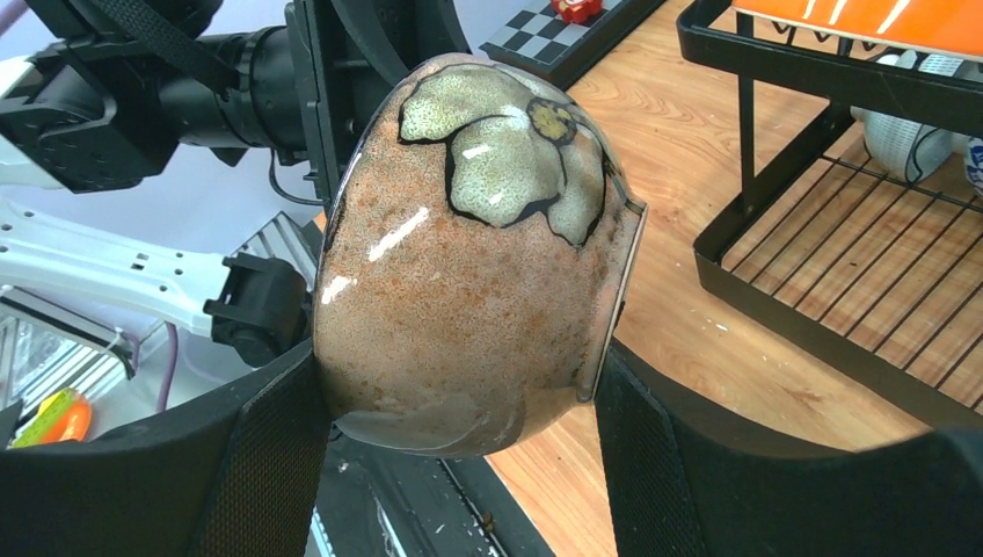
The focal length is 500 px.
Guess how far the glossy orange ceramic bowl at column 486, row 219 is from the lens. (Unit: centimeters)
11.2
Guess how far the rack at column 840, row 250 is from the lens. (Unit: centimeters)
38.6
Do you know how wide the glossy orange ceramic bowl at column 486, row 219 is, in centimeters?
7.4
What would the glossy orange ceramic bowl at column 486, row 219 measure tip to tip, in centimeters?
10.5
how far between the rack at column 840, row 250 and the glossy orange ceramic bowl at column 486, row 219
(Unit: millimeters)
389
